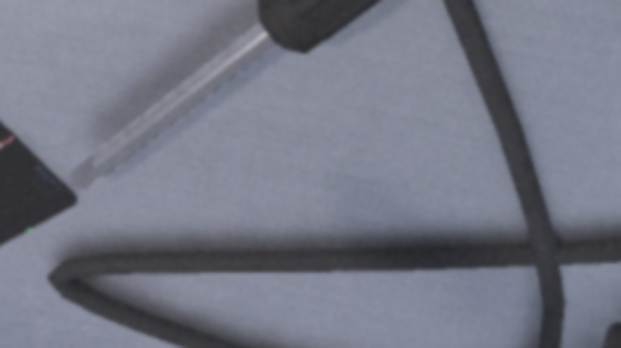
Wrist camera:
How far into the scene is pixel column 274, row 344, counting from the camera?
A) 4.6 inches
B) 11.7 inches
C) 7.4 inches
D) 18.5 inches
B
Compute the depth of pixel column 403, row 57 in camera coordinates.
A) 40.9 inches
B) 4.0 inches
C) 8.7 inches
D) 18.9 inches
C
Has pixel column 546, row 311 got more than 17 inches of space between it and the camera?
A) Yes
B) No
B
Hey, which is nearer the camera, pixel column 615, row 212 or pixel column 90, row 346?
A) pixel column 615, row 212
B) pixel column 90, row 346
A
